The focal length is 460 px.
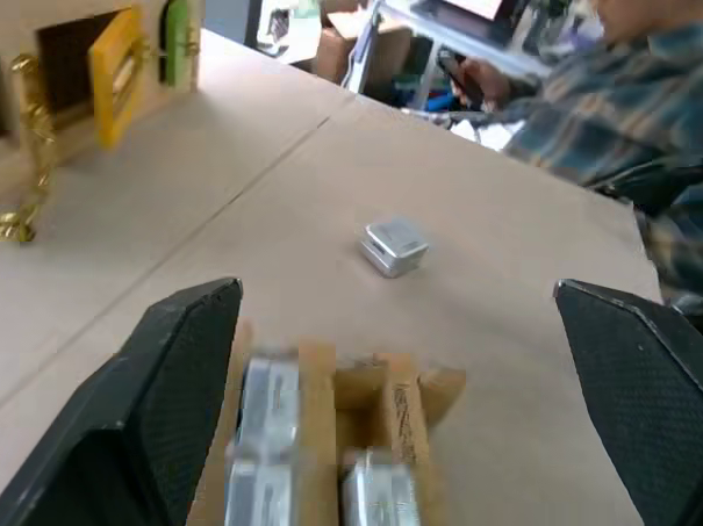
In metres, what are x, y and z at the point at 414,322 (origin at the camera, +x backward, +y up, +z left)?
(-0.308, -0.040, -0.042)

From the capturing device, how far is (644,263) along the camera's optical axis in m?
0.46

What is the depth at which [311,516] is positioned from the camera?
0.537 ft

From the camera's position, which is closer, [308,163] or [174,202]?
[174,202]

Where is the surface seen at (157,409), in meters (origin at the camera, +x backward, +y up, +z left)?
(-0.063, -0.020, 0.027)

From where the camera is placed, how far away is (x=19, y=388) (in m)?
0.21

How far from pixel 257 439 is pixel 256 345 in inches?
3.70

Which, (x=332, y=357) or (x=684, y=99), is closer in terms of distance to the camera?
(x=332, y=357)

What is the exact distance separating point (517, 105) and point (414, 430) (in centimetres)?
91.5

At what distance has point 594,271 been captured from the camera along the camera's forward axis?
0.42m

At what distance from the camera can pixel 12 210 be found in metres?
0.28

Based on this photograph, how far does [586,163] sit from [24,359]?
2.703 feet

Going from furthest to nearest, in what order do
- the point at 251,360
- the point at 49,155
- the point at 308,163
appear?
the point at 308,163
the point at 49,155
the point at 251,360

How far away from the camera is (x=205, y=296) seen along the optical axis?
8.4cm

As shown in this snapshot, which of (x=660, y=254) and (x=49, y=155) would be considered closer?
(x=49, y=155)

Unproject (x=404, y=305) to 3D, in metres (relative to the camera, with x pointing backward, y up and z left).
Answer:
(-0.318, -0.030, -0.037)

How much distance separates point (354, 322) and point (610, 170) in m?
0.65

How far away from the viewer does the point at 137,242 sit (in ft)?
0.98

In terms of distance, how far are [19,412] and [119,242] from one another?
12.1 centimetres

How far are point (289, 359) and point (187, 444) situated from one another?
0.436 feet

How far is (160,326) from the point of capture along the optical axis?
0.07 m

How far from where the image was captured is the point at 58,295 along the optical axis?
254 millimetres

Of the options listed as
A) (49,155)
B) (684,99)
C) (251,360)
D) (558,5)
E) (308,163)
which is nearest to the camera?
(251,360)
